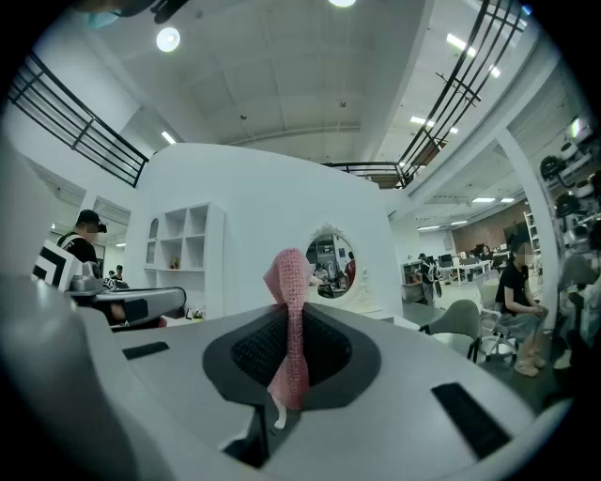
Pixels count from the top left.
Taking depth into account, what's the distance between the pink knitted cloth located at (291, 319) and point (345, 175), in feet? 5.2 feet
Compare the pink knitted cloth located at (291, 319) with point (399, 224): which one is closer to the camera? The pink knitted cloth located at (291, 319)
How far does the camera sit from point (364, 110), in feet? 10.6 feet
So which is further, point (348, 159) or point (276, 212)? Point (348, 159)
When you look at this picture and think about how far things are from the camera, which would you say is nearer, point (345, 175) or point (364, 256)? Point (364, 256)
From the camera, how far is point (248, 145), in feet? 15.1 feet
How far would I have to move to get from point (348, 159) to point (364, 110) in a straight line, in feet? 6.9 feet
